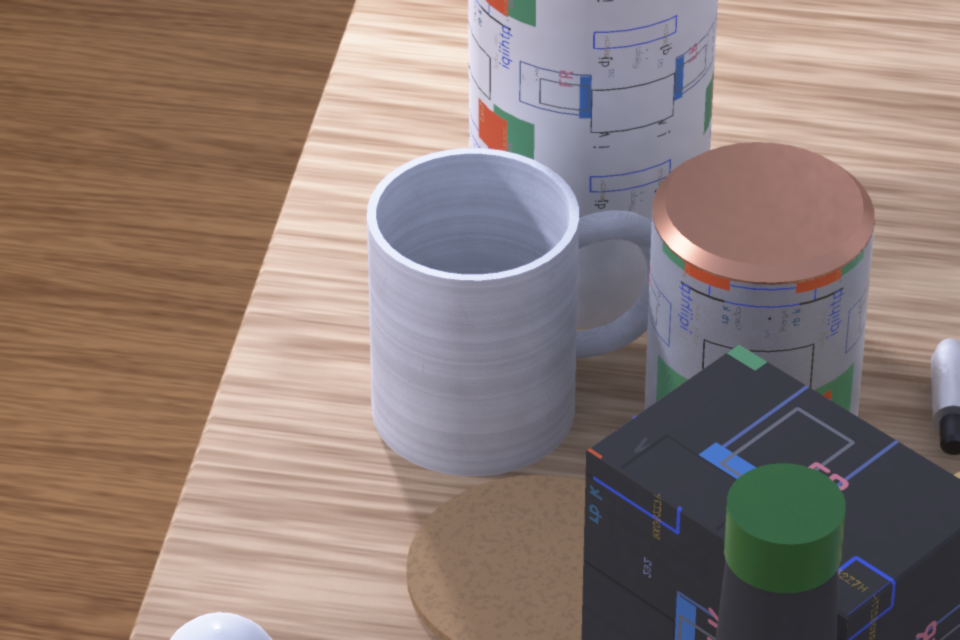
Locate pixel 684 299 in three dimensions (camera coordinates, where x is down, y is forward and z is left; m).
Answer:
(-0.007, 1.203, -0.068)

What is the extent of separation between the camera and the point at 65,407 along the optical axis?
2248 mm

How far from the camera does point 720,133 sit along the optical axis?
1.419 metres

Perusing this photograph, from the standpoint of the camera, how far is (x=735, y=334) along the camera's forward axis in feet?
3.934

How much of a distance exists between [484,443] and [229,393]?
10.2cm

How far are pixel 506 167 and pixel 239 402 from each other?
0.130 meters

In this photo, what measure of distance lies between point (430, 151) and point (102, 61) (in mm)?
1146

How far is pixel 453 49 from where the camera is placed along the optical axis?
57.55 inches

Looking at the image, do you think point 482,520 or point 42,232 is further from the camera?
point 42,232

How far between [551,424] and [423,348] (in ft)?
0.202

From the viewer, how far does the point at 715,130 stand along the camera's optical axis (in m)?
1.421

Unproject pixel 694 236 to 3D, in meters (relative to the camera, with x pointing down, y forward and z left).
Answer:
(-0.027, 1.195, -0.070)

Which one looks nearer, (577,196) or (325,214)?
(577,196)

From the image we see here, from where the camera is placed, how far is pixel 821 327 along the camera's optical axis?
1.202 m

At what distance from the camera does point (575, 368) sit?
127.9 centimetres

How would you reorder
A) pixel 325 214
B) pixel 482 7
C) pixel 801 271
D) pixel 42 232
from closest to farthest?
pixel 801 271, pixel 482 7, pixel 325 214, pixel 42 232

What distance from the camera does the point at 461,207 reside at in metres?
1.279
